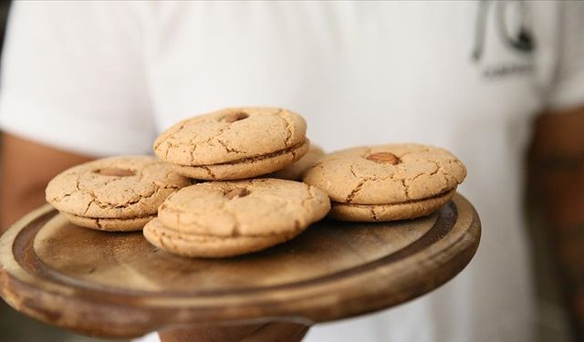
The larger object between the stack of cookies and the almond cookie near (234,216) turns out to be the stack of cookies.
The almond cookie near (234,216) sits 38.0 centimetres from the camera.
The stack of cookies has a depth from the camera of 41.3 centimetres.
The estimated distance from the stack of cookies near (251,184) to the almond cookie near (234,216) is 3.6 centimetres.
